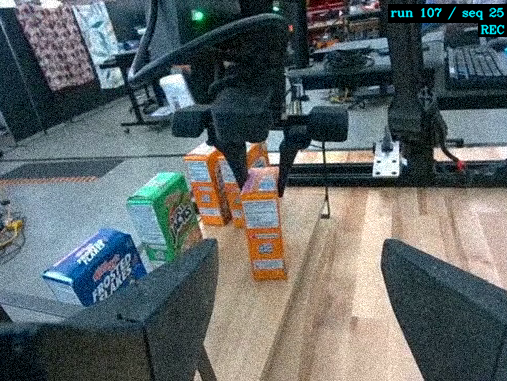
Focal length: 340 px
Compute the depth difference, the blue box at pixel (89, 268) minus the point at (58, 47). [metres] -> -4.881m
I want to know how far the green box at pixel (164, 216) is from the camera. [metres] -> 0.424m
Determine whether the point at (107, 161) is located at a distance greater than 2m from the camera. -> Yes
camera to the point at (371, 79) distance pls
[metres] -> 1.013m
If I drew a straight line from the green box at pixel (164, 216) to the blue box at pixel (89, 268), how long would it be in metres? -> 0.125m
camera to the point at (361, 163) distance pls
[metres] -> 0.717m
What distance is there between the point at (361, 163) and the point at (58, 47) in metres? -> 5.826m
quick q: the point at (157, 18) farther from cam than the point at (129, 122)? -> No
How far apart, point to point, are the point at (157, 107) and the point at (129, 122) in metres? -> 0.479m
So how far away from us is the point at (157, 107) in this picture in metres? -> 4.927m
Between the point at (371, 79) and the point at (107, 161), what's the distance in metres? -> 3.377m
